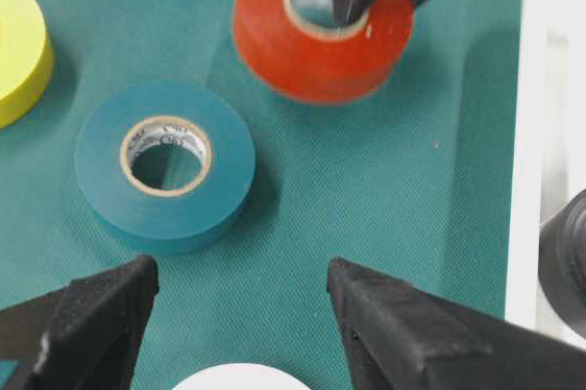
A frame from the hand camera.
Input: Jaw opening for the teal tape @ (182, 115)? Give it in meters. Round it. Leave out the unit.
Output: 0.07
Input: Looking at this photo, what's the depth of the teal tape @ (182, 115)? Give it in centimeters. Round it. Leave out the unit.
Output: 28
